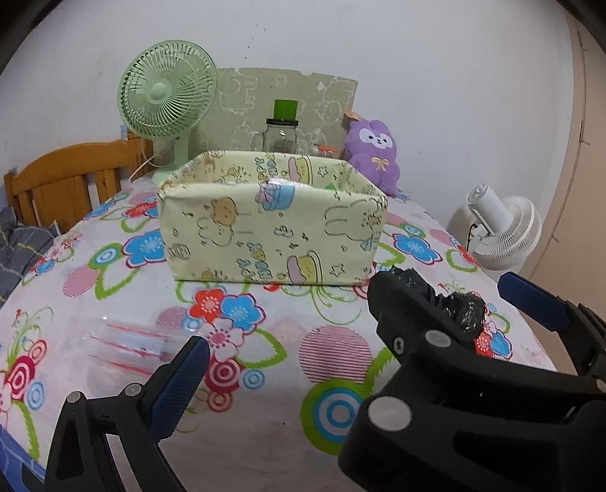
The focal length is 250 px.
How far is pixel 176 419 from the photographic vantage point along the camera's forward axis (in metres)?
0.066

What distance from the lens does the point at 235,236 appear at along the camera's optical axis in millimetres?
196

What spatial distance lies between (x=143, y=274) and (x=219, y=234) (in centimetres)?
11.4

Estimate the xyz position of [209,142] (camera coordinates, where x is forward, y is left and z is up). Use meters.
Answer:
(0.609, 0.260, 0.295)

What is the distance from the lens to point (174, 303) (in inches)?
7.70

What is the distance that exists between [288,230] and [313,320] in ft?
0.257

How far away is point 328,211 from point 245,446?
0.177m

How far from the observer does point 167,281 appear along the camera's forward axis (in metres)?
0.220

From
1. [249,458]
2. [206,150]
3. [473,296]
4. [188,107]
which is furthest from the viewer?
[206,150]

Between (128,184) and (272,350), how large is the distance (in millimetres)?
752

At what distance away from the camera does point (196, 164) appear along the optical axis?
0.834 ft

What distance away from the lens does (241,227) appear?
19.2 centimetres

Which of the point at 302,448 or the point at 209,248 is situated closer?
the point at 302,448

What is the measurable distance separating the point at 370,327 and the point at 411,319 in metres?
0.142

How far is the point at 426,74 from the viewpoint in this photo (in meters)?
0.528

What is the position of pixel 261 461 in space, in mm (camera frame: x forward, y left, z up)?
(97, 25, -121)

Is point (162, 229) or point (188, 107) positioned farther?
point (188, 107)

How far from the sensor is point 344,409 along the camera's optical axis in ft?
0.434

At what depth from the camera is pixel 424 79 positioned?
1.767ft

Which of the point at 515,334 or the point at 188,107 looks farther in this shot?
the point at 188,107

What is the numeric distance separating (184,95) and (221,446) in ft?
1.660

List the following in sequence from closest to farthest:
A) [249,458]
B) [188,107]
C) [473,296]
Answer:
[249,458]
[473,296]
[188,107]

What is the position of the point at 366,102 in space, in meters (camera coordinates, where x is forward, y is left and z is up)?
(0.584, -0.171, 0.404)
